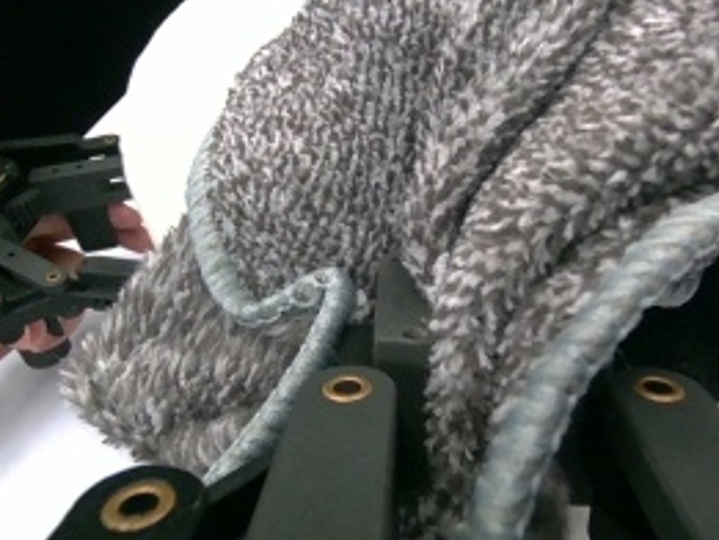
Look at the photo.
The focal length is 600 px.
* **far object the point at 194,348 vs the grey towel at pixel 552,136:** point at 194,348
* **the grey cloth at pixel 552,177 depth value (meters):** 0.070
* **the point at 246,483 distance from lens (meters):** 0.070
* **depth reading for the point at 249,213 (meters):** 0.109
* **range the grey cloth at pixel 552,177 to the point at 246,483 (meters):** 0.050
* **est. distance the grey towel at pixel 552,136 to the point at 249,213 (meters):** 0.057
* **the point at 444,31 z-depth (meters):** 0.086
